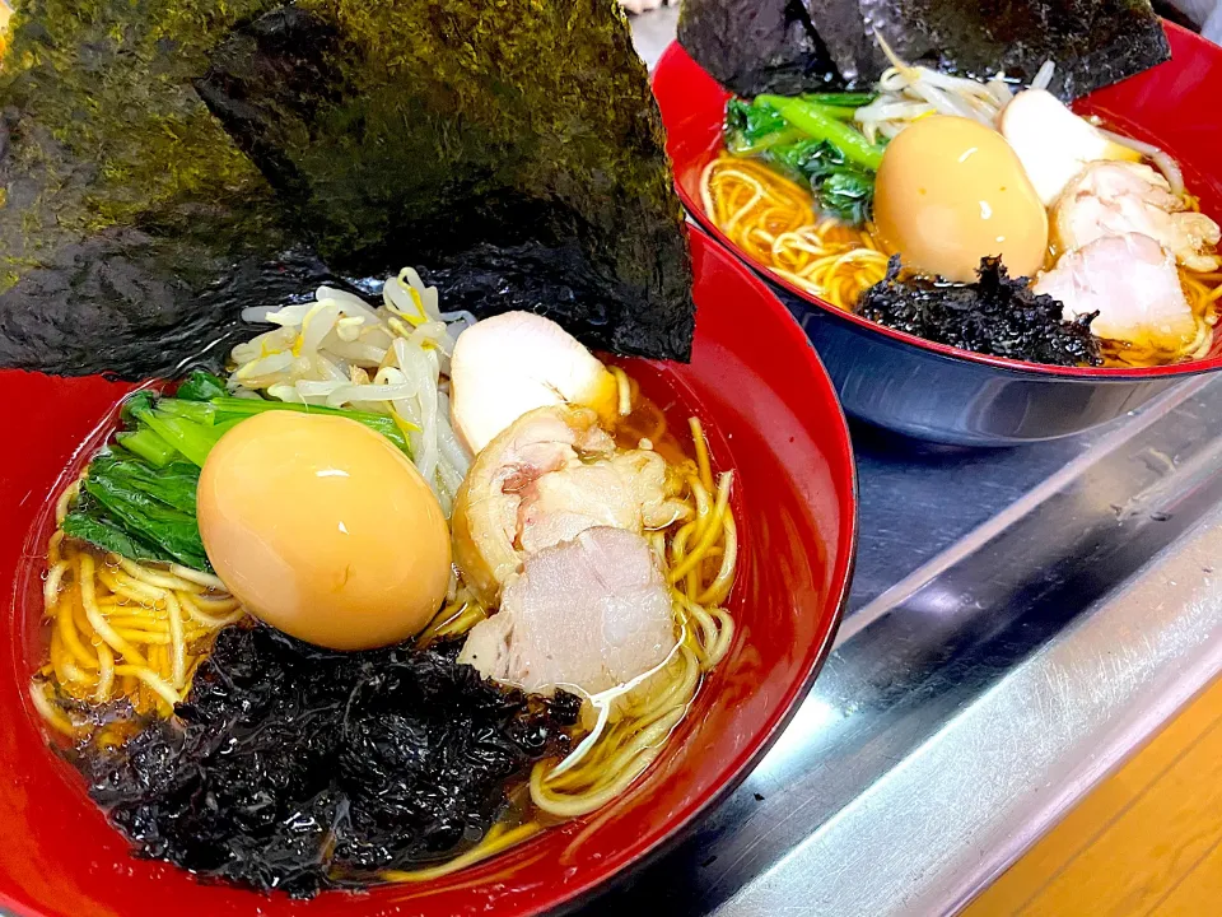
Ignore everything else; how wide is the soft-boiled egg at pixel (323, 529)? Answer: Looks like 42 mm.
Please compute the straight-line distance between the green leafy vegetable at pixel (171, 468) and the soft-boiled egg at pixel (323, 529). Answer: Just about 55 mm.
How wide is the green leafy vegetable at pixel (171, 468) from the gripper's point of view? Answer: Roughly 41 mm.
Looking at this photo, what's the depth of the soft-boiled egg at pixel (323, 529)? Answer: It's 201 mm away.
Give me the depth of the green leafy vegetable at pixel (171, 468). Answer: Maybe 233 mm.
